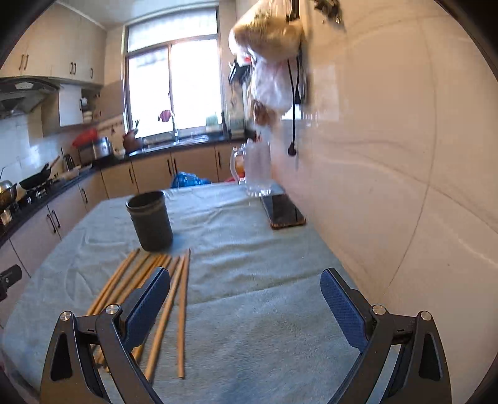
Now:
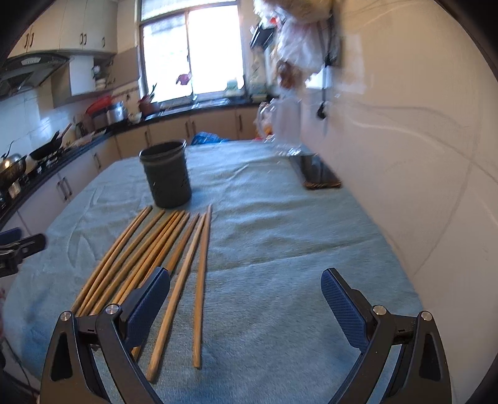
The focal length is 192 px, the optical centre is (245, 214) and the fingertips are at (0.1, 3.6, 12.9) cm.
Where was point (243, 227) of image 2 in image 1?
[215, 267]
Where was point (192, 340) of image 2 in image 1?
[176, 357]
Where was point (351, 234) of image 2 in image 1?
[310, 268]
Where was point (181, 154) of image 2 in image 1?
[163, 204]
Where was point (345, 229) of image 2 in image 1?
[304, 263]
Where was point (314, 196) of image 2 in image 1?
[279, 236]
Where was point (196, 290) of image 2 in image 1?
[179, 319]
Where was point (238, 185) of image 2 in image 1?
[212, 229]
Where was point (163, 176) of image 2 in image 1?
[147, 224]
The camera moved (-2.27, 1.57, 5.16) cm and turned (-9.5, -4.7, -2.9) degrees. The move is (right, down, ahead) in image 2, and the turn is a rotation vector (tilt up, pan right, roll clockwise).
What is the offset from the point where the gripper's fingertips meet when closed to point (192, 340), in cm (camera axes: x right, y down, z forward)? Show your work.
In image 1: (176, 357)
Lens distortion: too large to triangulate
Depth ~ 14.1 cm
Right of the camera ~ -4.8 cm
Down from the camera ~ 11.4 cm
From the fingertips = (right, down, depth) - fingertips = (-4.8, 11.4, 14.1) - (0.1, 3.6, 12.9) = (-4.9, 7.8, 1.2) cm
Would the fingertips close on that exact spot? no
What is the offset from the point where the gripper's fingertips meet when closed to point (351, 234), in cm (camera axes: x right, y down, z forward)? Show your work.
In image 1: (310, 268)
Lens distortion: too large to triangulate
Depth ~ 23.6 cm
Right of the camera ~ 14.7 cm
Down from the camera ~ 2.7 cm
From the fingertips = (right, down, depth) - fingertips = (14.7, 2.7, 23.6) - (0.1, 3.6, 12.9) = (14.6, -0.9, 10.7) cm
Would the fingertips close on that exact spot? no
